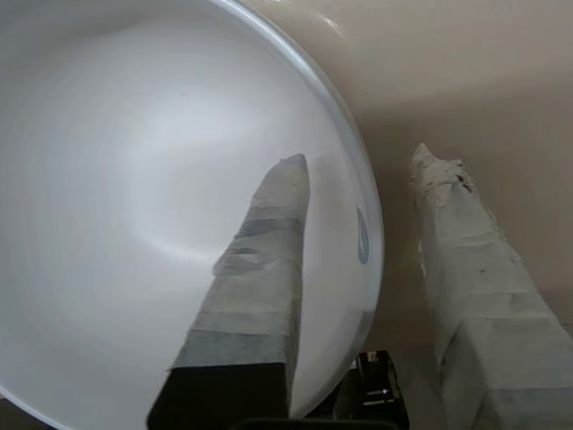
What's the camera's distance to the spot at (313, 11)?
Answer:
Its depth is about 14.8 centimetres.
The spot at (403, 256) is it farther from camera than the spot at (536, 5)?
Answer:
Yes
How far does the spot at (519, 99) sit from the spot at (536, 5)?
Answer:
They're about 2.6 centimetres apart.
Work out how far the spot at (453, 86) is from the camera's viewpoint.
Answer:
The camera is 14.7 centimetres from the spot at (453, 86).
What depth would a depth sensor at the camera report for the spot at (25, 147)?
Answer:
Estimated at 14.4 centimetres.
What is the true 3D distance from the spot at (313, 11) to the spot at (453, 86)?
Answer:
Estimated: 4.7 centimetres.
How much distance lies between the spot at (25, 147) and the spot at (555, 0), point to point?
Answer:
approx 15.2 centimetres
